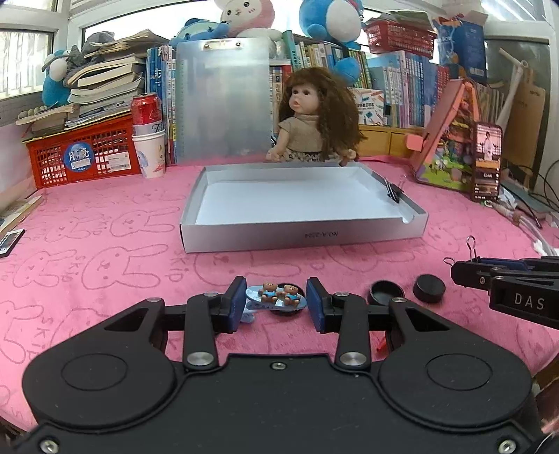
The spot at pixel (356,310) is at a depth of 88 mm.
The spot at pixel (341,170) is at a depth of 489 mm.
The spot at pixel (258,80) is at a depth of 545 mm.
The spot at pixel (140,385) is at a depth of 45 mm.
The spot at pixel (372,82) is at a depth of 626 mm.
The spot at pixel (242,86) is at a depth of 548 mm.
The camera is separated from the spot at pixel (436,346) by 57 mm.
